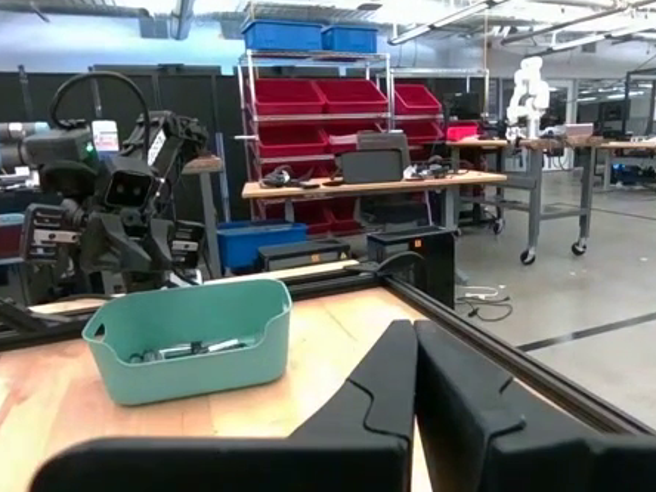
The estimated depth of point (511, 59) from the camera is 5.29 m.
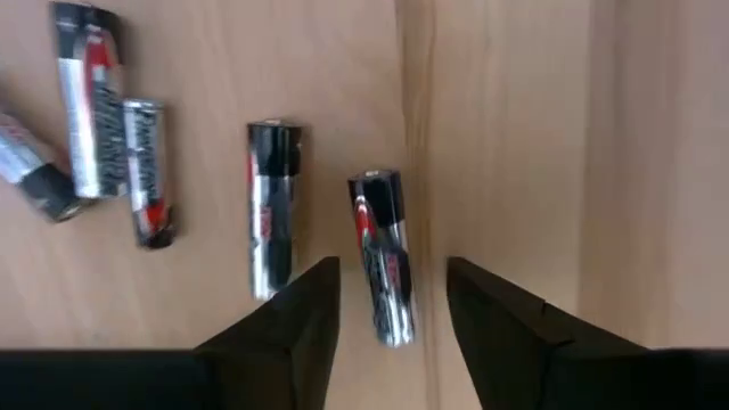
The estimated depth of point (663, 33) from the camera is 0.09 m.
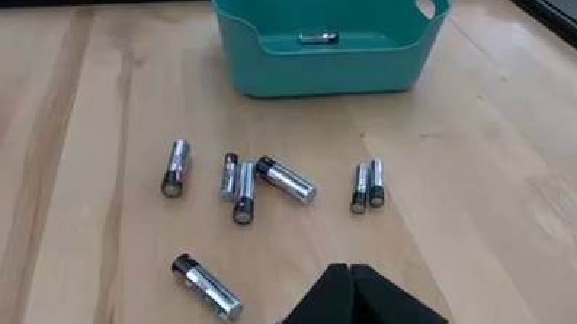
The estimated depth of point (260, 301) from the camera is 0.26 m.
